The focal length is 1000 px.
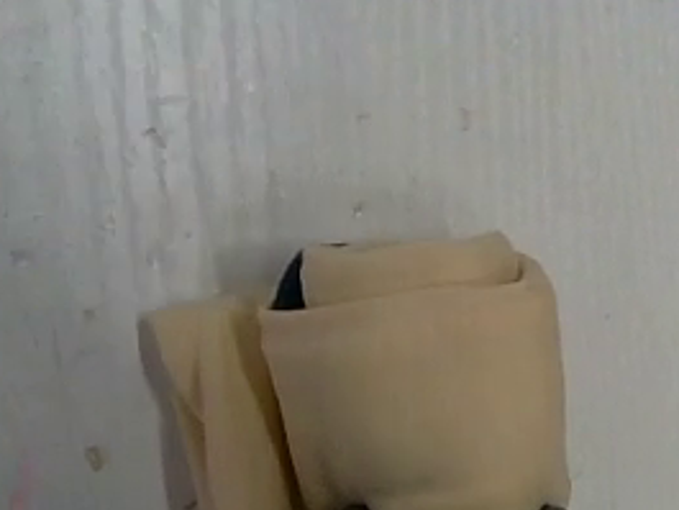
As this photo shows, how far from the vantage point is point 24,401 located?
0.447ft

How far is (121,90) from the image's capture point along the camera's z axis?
140mm

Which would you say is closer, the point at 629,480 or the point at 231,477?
the point at 231,477

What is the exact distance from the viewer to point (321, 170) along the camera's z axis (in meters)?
0.151

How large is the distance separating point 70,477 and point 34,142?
4.4cm

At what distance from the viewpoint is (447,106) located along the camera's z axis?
15.9cm

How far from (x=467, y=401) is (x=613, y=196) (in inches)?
2.48

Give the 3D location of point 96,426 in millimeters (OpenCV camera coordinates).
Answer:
(-32, 23, 140)

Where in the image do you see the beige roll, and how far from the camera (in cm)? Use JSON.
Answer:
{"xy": [418, 403], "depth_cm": 12.6}

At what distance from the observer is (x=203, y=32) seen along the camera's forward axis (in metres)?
0.144

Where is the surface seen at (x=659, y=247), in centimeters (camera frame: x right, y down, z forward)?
(5.8, -0.2, 17.7)

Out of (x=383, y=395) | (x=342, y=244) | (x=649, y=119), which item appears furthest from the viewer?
(x=649, y=119)

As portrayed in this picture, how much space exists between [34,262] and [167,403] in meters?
0.026

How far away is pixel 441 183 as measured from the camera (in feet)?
0.522

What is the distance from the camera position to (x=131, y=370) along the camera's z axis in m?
0.142

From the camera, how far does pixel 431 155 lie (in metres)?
0.158

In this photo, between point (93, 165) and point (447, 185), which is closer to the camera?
point (93, 165)

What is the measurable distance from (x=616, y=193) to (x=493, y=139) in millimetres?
27
